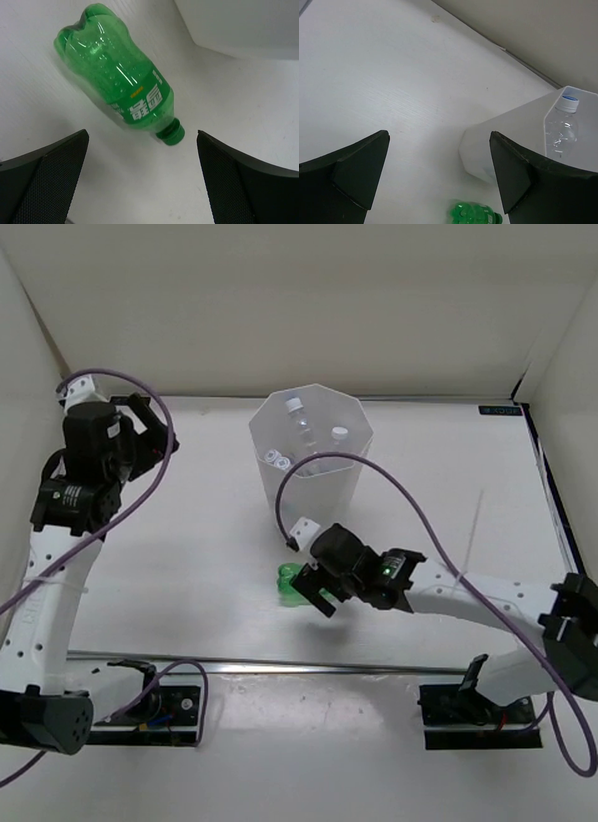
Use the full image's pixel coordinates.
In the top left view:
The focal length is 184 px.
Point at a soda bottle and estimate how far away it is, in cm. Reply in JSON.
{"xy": [110, 70], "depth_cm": 15.0}
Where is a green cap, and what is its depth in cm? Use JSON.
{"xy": [170, 132], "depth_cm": 21.1}
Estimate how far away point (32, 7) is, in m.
0.176
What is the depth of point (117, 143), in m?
0.226
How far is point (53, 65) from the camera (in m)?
0.191
